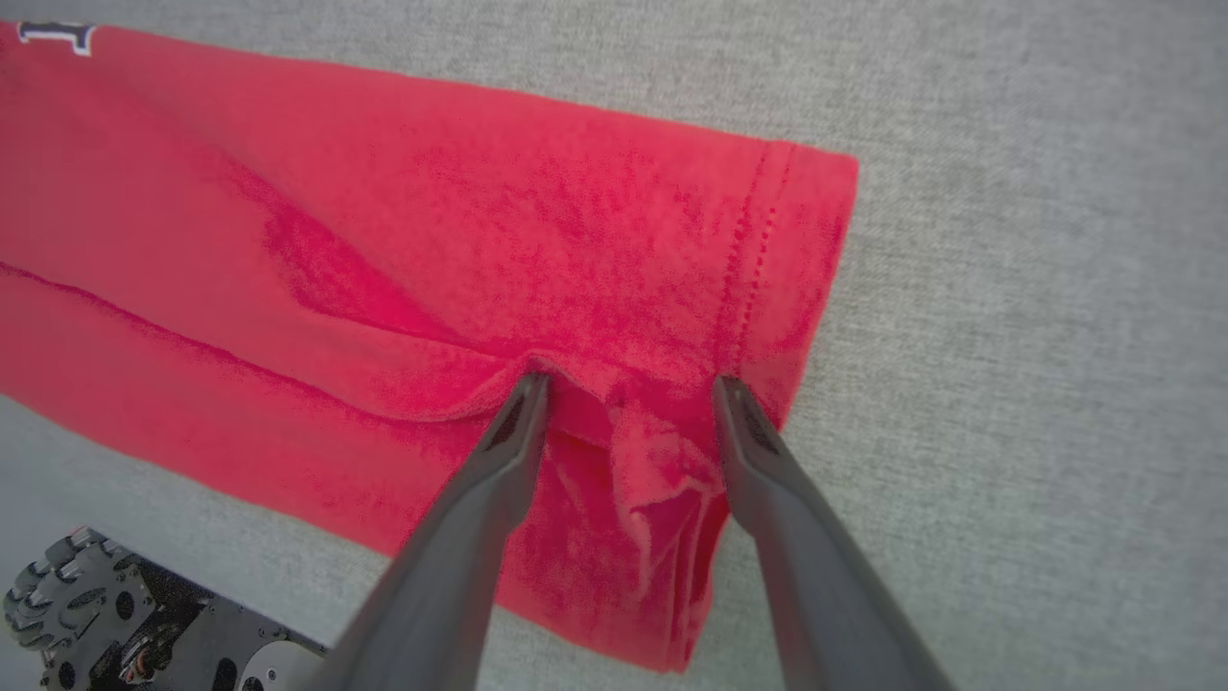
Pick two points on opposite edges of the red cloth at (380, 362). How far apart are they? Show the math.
Real size ≈ 12.3 cm
Edge pixels: (348, 537), (432, 80)
Size in the image = √((432 - 348)² + (537 - 80)²) = 465 px
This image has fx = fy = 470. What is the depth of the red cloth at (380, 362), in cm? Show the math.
Depth = focal length · real size / size in the image = 470 · 12.3 / 465 = 12.4 cm
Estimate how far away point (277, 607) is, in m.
0.149
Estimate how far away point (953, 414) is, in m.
0.098
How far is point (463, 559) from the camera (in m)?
0.069
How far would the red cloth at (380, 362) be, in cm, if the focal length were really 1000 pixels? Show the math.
Depth = focal length · real size / size in the image = 1000 · 12.3 / 465 = 26.5 cm
